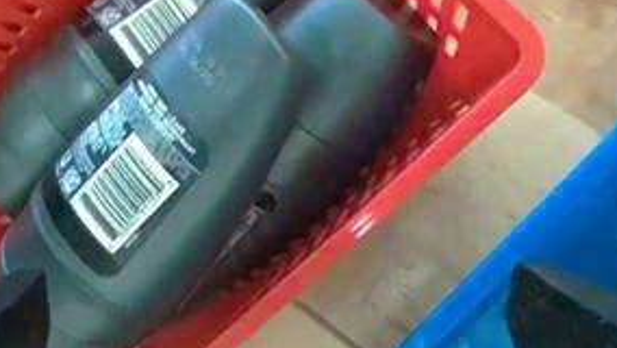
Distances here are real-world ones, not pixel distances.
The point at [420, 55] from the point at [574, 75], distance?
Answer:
about 4.8 cm
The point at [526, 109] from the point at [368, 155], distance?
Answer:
about 5.1 cm
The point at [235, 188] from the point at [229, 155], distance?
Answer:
about 0.7 cm
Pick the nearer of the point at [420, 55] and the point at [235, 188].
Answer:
the point at [235, 188]
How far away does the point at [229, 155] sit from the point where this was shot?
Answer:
about 14.1 cm
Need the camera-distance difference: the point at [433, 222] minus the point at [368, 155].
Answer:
about 3.2 cm
